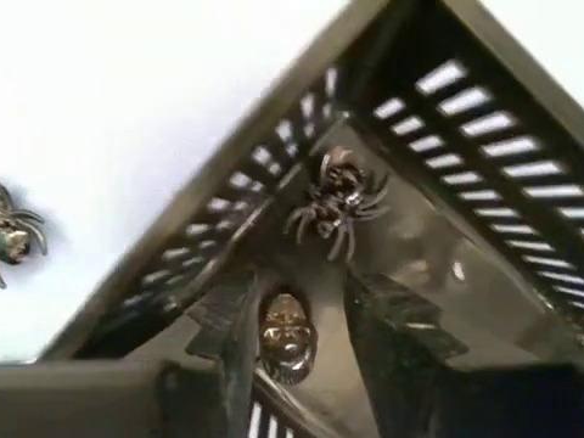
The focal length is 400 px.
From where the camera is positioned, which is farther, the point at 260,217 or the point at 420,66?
the point at 260,217

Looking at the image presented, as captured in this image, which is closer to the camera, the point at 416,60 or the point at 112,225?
the point at 416,60

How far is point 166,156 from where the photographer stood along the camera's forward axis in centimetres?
11.8

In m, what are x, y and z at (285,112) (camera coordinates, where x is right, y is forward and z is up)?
(-0.001, 0.070, 0.019)

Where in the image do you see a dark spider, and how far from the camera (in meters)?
(337, 200), 0.121 meters

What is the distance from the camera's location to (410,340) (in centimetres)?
6.9

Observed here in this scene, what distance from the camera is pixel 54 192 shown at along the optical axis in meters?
0.12

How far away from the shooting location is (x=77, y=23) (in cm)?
11.0

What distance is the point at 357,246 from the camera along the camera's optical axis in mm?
126

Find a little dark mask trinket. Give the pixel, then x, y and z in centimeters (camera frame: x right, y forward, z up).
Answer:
(285,329), at (-0.2, 12.5, -3.4)

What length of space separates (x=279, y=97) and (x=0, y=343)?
124 millimetres

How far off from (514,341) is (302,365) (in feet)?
0.23

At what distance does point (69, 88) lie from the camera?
112 millimetres

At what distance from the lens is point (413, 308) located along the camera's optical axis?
0.257 ft

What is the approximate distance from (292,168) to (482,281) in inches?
2.75

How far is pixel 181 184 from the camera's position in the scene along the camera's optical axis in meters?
0.12

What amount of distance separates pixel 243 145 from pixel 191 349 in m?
0.04

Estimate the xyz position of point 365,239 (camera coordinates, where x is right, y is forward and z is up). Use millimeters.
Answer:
(22, 125, -6)
